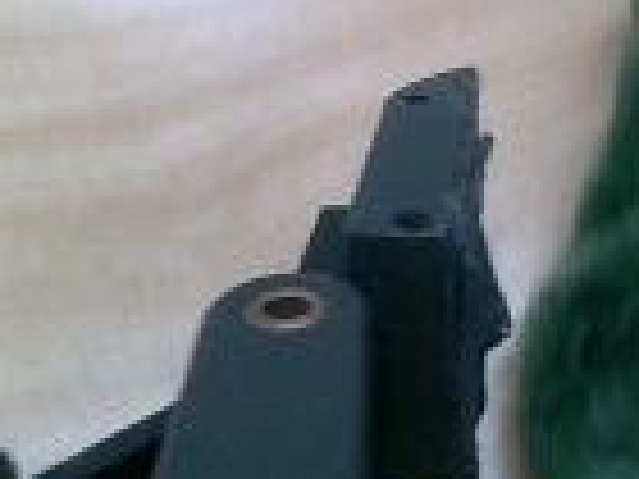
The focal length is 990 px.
What depth would a depth sensor at the camera report for the surface at (303,20)? Roughly is fine.
around 16 centimetres
How far off is the surface at (536,266) from whoever took this picture? Roughly is fine.
around 14 centimetres
Based on this photo, what's the distance between the surface at (536,266) and the surface at (93,88)? Roughly is fine.
around 7 centimetres
Is the surface at (399,426) at a shallower depth than the surface at (102,216)? Answer yes or no.
yes
Work out how far the surface at (285,2) is from the camera's viewpoint. Roughly is fine.
around 17 centimetres
Quick one: depth of the surface at (93,88)? Roughly is fine.
around 16 centimetres
Could you estimate how far the surface at (518,225) is from the camera? Roughly is fine.
around 14 centimetres
